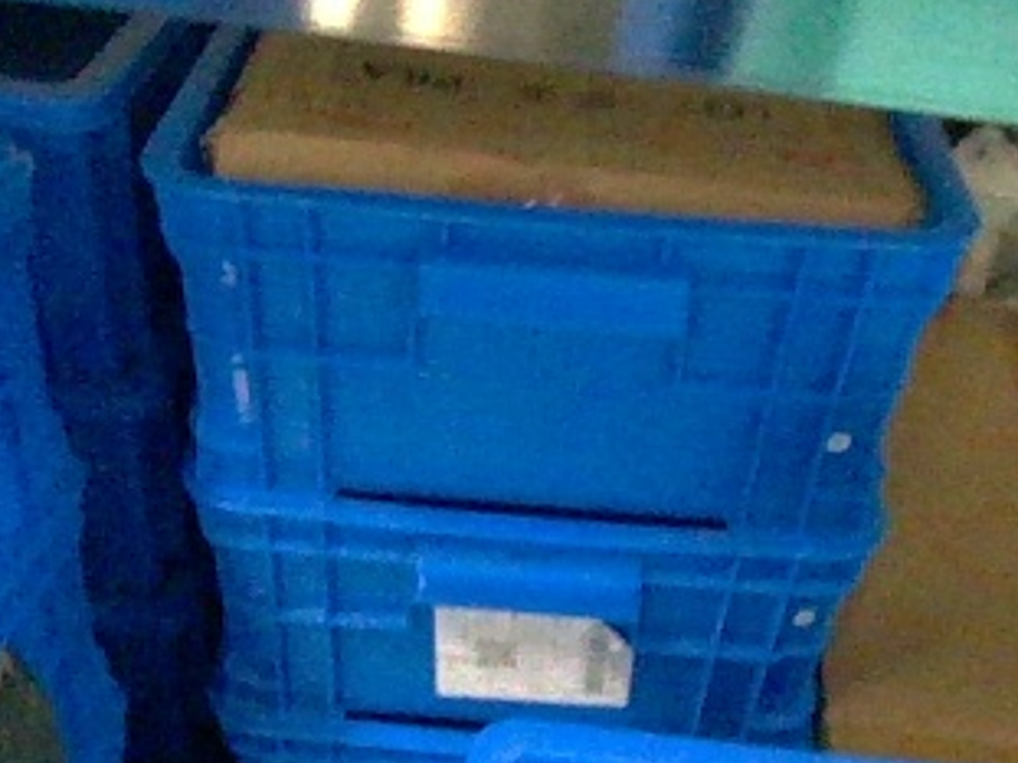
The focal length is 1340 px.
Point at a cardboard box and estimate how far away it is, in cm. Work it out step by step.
Location: (335, 116)
Edge pixels: (230, 105), (902, 163)
Size in the image = √((902 - 230)² + (163 - 105)²) = 674 px
Physical size ≈ 27.6 cm
Depth = focal length · physical size / size in the image = 1340 · 27.6 / 674 = 54.9 cm
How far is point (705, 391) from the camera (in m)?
0.55
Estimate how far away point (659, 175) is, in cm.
52.7
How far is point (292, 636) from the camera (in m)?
0.64
